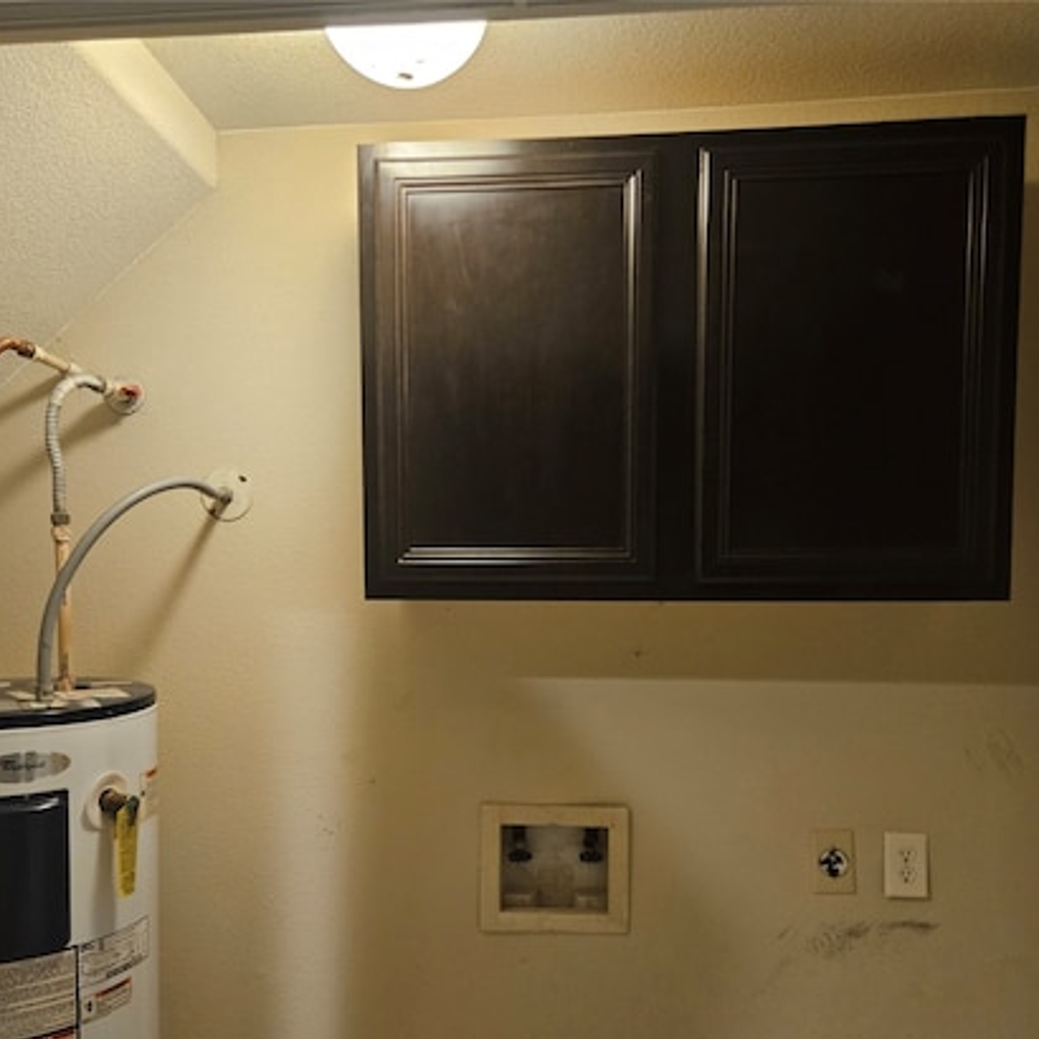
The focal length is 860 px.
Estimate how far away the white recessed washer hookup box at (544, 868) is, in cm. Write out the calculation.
Endpoints: (478, 868), (630, 868)
Actual size ≈ 27.0 cm
Apparent size = 630 − 478 = 152 px
Distance from the camera = focal length × actual size / apparent size = 860 × 27.0 / 152 = 152.8 cm
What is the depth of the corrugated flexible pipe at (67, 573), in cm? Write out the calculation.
Endpoints: (33, 682), (240, 481)
Actual size ≈ 43.3 cm
Apparent size = √((240 − 33)² + (682 − 481)²) = 289 px
Distance from the camera = focal length × actual size / apparent size = 860 × 43.3 / 289 = 128.9 cm
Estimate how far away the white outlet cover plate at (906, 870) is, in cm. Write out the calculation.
Endpoints: (906, 832), (906, 899)
Actual size ≈ 11.4 cm
Apparent size = 899 − 832 = 67 px
Distance from the camera = focal length × actual size / apparent size = 860 × 11.4 / 67 = 146.3 cm
